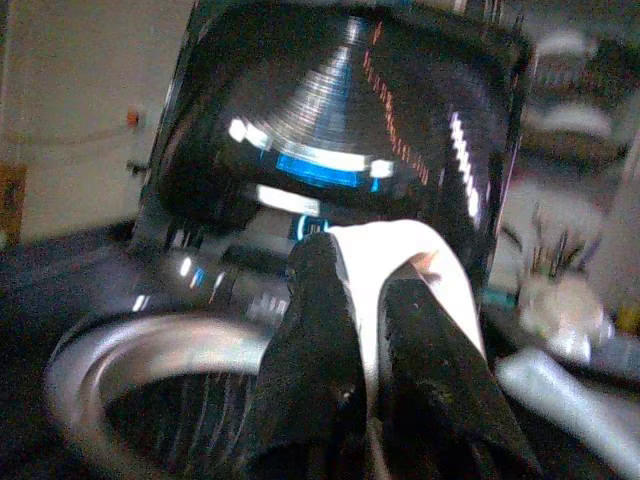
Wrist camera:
In this picture, how far from the camera is the cloth near <404, 250>? In mm, please. Tell me briefly.
Answer:
Roughly 87 millimetres.
Can you measure the point at <248, 240> to the cloth near <404, 250>? In mm, please. Tell me briefly.
Answer:
I get 483 millimetres.
Is the point at <419, 77> in excess of 200 millimetres from the lens? Return a boolean.
Answer:
true
Using depth, how far is the point at <419, 77> from the point at <165, 329>? In mm, please. Tell me briefly.
Answer:
I get 465 millimetres.
Please give distance of the point at <49, 266> from the point at <214, 17>. In mm, please. Tell me briefly.
Answer:
364 millimetres or so.
